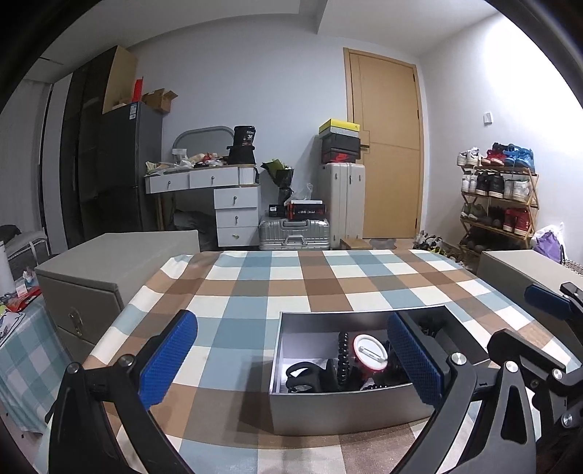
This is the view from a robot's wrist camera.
Q1. depth from camera for the point at x=160, y=320
Round it.
A1. approximately 27 cm

Q2. please estimate depth for the point at x=357, y=373
Round it.
A2. approximately 17 cm

Q3. How far off is the point at x=478, y=261 from whoever took this picture? Round it.
A3. approximately 122 cm

Q4. distance camera the point at x=167, y=101
Round it.
A4. approximately 162 cm

Q5. Depth to the point at x=384, y=103, please. Round it.
A5. approximately 184 cm

Q6. How much distance lies between the point at x=160, y=320 and the point at x=361, y=419, point to point? Round it.
A6. approximately 29 cm

